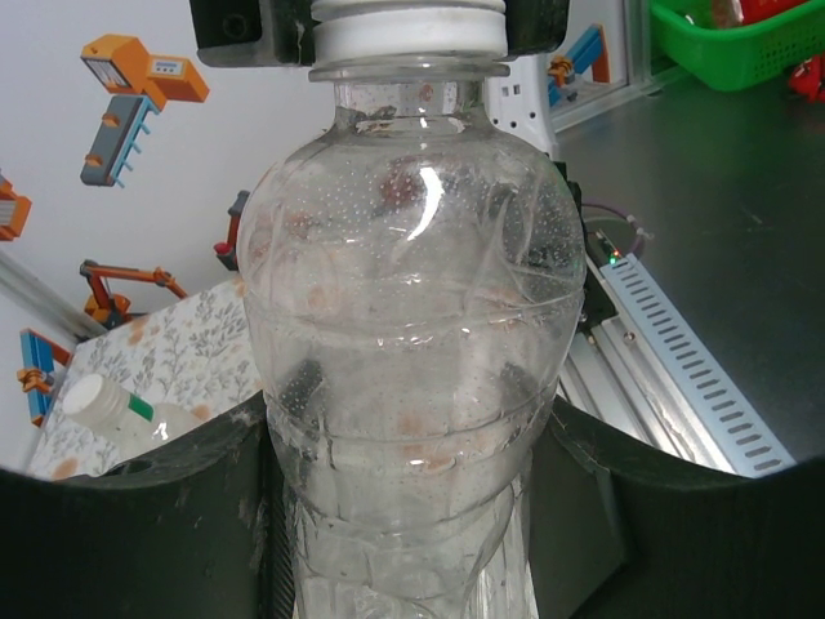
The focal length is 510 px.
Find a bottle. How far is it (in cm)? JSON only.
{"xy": [138, 426], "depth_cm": 42.7}
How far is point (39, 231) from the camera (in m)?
0.780
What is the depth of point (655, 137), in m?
0.660
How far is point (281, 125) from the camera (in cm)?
73.3
